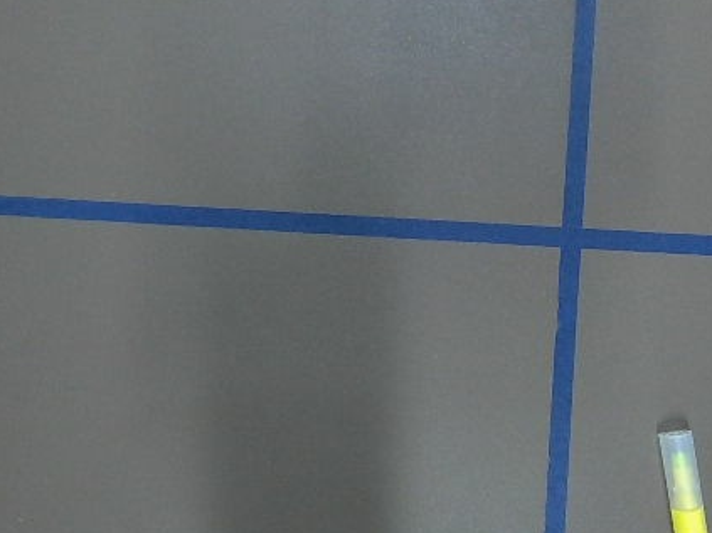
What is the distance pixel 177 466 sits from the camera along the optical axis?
1.299 feet

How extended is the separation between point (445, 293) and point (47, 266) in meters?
0.202

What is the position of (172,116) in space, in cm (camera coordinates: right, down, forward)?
(-9.2, -7.6, 40.5)

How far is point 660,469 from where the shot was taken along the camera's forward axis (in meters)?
0.366

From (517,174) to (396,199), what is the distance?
0.202 feet

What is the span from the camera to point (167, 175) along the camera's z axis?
1.324ft

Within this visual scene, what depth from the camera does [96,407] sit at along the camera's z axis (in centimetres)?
40.2

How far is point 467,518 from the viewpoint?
37.7 cm

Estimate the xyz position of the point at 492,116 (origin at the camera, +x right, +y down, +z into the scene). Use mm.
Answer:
(68, -75, 385)

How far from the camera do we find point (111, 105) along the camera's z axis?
0.409 meters

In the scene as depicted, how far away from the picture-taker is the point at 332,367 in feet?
1.276

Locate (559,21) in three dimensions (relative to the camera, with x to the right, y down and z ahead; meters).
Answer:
(0.102, -0.123, 0.383)

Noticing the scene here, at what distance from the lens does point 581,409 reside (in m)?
0.372

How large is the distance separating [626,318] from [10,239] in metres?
0.313

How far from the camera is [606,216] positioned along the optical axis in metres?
0.375

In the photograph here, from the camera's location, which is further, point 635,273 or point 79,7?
point 79,7

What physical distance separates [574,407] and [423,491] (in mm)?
85

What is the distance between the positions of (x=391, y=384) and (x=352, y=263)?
0.208ft

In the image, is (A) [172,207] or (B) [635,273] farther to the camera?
(A) [172,207]

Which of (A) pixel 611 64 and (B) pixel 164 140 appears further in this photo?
(B) pixel 164 140

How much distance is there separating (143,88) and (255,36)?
0.205ft
